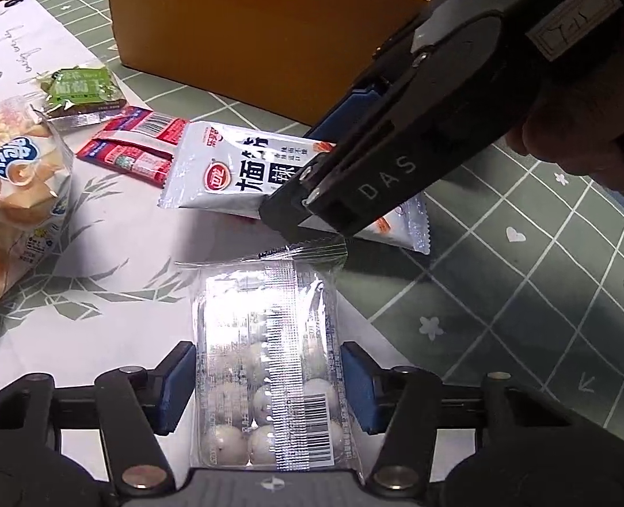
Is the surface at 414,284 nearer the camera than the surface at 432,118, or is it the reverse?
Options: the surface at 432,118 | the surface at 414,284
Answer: the surface at 432,118
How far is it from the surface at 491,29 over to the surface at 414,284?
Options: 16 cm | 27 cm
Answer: 16 cm
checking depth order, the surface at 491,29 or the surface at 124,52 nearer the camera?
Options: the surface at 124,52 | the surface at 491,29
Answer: the surface at 491,29
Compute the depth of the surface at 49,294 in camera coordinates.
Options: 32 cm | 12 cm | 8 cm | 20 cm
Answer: 20 cm
